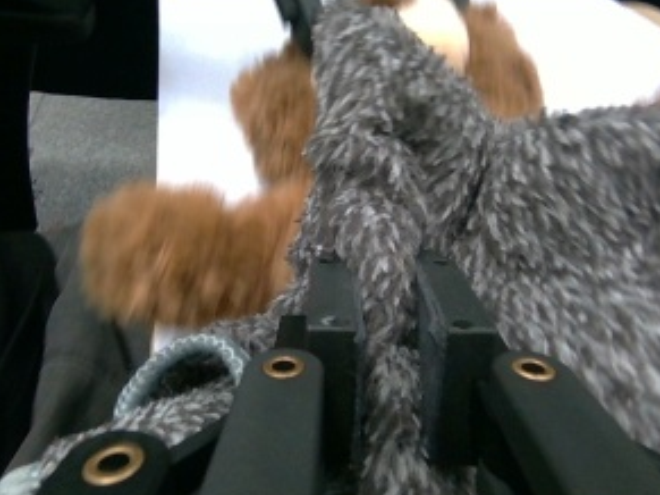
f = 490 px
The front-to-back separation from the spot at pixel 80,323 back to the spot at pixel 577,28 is 181 millimeters.
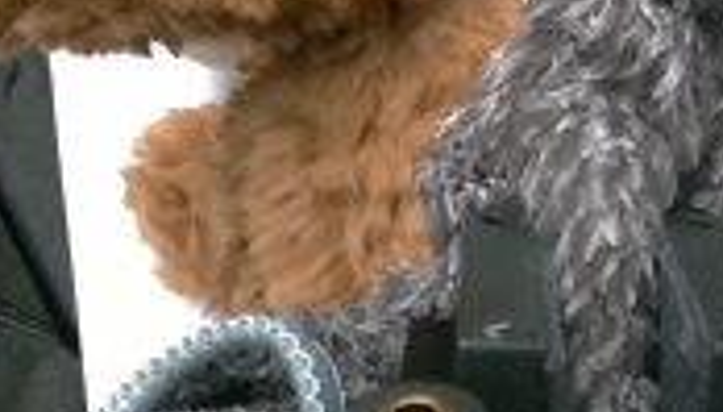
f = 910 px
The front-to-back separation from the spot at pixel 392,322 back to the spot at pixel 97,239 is 153 millimeters.
